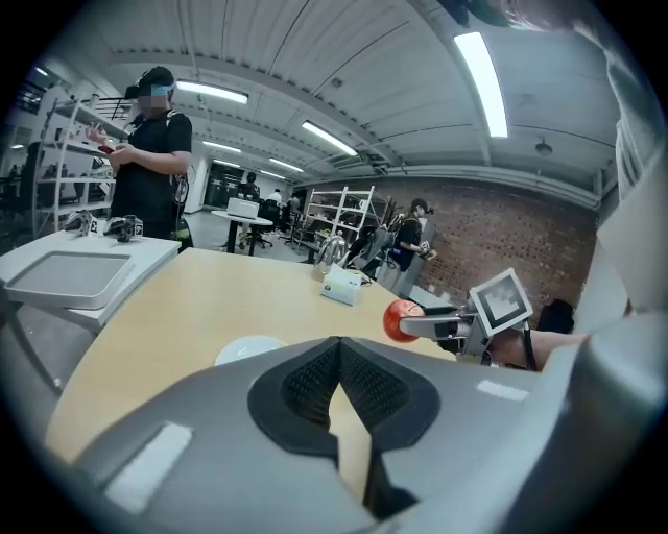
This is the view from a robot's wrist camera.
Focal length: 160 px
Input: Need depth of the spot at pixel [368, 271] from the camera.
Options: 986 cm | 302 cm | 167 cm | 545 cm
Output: 302 cm
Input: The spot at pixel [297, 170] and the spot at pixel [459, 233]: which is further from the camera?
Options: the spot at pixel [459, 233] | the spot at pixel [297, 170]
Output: the spot at pixel [297, 170]
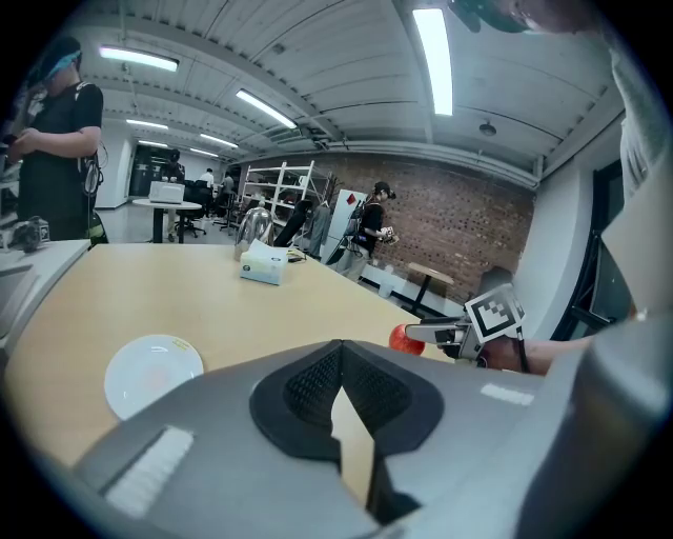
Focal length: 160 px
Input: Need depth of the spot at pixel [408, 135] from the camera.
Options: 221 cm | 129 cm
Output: 221 cm
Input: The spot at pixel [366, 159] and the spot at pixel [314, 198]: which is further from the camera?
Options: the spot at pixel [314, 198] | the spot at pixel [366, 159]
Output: the spot at pixel [314, 198]
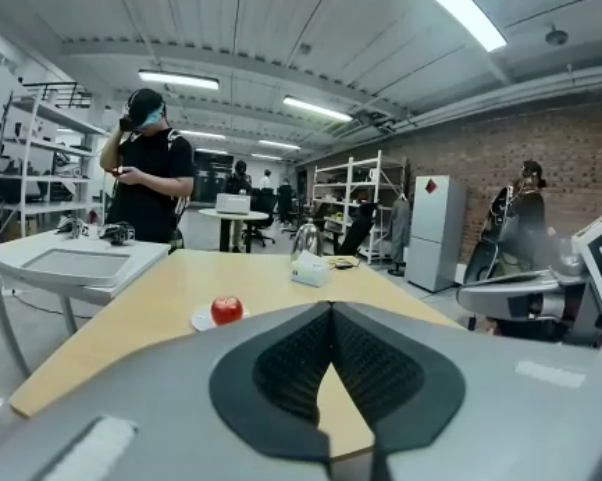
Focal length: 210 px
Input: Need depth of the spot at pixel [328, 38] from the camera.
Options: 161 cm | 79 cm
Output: 161 cm
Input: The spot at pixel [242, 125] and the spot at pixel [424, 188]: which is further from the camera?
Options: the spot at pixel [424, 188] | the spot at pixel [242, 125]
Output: the spot at pixel [242, 125]
